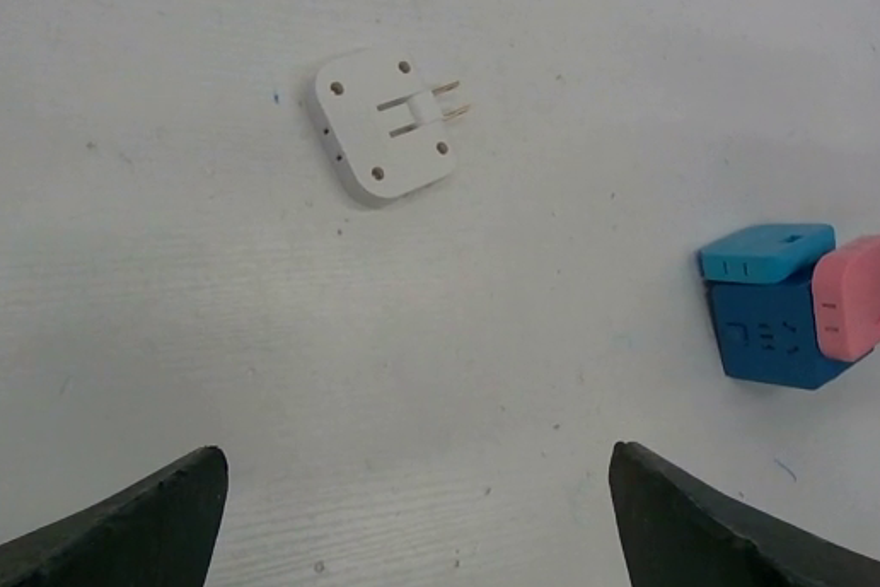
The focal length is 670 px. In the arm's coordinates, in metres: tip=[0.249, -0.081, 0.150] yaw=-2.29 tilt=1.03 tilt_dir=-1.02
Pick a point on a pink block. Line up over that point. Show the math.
Pink block: at (860, 282)
Spot straight below the gripper: (279, 435)
Error right in the image: about 0.266 m
Error up in the image: about 0.076 m
Image right, in the arm's axes = (cos(yaw), sin(yaw)) = (cos(-2.29), sin(-2.29)) = (-0.659, -0.752)
Image up, in the arm's axes = (-sin(yaw), cos(yaw)) = (0.752, -0.659)
Move = error right * image right + error up * image up = 0.266 * (-0.659, -0.752) + 0.076 * (0.752, -0.659) = (-0.118, -0.250) m
Goal = tip + move = (0.249, -0.081) + (-0.118, -0.250) = (0.131, -0.331) m
Distance to move = sqrt((-0.118)^2 + (-0.250)^2) = 0.276 m
Lined up before moving (within 0.02 m)? 0.276 >= 0.02, so no
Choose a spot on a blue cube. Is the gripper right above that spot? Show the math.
Blue cube: at (764, 326)
Spot straight below the gripper: (279, 435)
Error right in the image: about 0.255 m
Error up in the image: about 0.058 m
Image right, in the arm's axes = (cos(yaw), sin(yaw)) = (cos(-2.29), sin(-2.29)) = (-0.659, -0.752)
Image up, in the arm's axes = (-sin(yaw), cos(yaw)) = (0.752, -0.659)
Move = error right * image right + error up * image up = 0.255 * (-0.659, -0.752) + 0.058 * (0.752, -0.659) = (-0.124, -0.230) m
Goal = tip + move = (0.249, -0.081) + (-0.124, -0.230) = (0.125, -0.311) m
Distance to move = sqrt((-0.124)^2 + (-0.230)^2) = 0.261 m
Lined up (within 0.02 m)? 0.261 >= 0.02, so no
